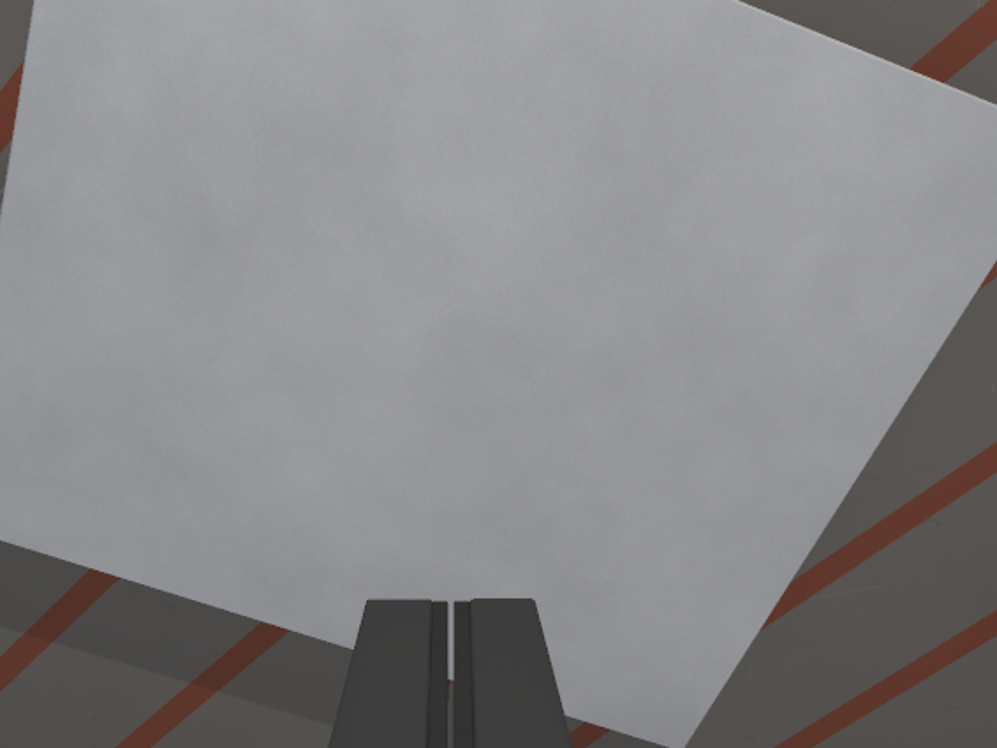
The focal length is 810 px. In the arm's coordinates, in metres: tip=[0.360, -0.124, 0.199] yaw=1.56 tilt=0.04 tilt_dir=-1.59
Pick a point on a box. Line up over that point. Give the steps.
Box: pixel (457, 280)
Spot straight below the gripper: (469, 326)
Offset right in the picture ≈ -0.003 m
Offset up in the picture ≈ 0.013 m
Picture right, in the arm's axes = (cos(yaw), sin(yaw)) = (cos(1.56), sin(1.56)) = (0.011, 1.000)
Picture up, in the arm's axes = (-sin(yaw), cos(yaw)) = (-1.000, 0.011)
Move = offset right × picture right + offset up × picture up = -0.003 × (0.011, 1.000) + 0.013 × (-1.000, 0.011) = (-0.013, -0.003) m
New position = tip + move = (0.360, -0.124) + (-0.013, -0.003) = (0.347, -0.127) m
Distance to move = √((-0.013)² + (-0.003)²) = 0.013 m
Already lined up (within 0.02 m)? 0.013 < 0.02, so yes
